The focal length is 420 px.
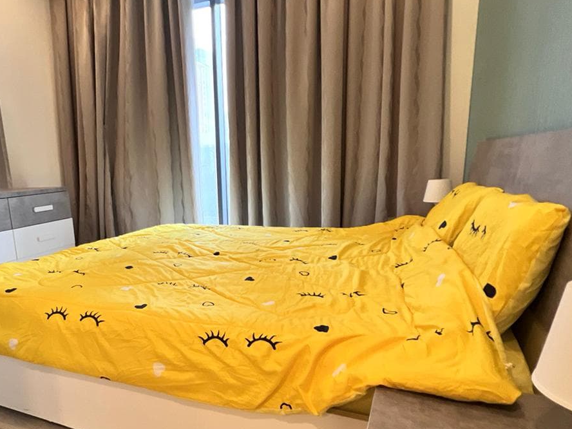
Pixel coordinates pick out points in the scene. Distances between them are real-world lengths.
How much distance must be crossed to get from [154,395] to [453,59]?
9.05 feet

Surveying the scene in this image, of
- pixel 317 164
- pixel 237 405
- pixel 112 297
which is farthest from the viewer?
pixel 317 164

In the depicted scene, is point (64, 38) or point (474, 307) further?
point (64, 38)

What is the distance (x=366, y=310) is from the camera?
4.26ft

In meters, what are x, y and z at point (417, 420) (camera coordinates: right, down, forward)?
(0.26, 0.44, 0.91)

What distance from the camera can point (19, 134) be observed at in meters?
3.46

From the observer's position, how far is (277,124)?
3.27 meters

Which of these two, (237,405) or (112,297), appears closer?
(237,405)

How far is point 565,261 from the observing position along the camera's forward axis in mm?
1154

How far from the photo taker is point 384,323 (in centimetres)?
120

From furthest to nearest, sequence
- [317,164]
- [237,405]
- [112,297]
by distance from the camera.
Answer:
[317,164], [112,297], [237,405]

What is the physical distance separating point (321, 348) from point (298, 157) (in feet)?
7.21

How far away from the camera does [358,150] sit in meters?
3.14

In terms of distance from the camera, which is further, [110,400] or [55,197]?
[55,197]

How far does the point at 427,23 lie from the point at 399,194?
3.48 feet

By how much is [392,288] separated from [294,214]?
5.71 feet

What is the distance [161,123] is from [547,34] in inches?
103

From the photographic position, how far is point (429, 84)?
2.98 metres

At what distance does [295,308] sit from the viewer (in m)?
1.33

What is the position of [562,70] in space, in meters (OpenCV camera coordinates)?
(0.85, -0.44, 1.59)

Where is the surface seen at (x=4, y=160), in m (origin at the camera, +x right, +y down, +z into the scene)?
(-2.41, -0.47, 3.27)

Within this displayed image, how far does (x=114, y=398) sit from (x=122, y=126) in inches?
110

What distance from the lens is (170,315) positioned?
1.26m
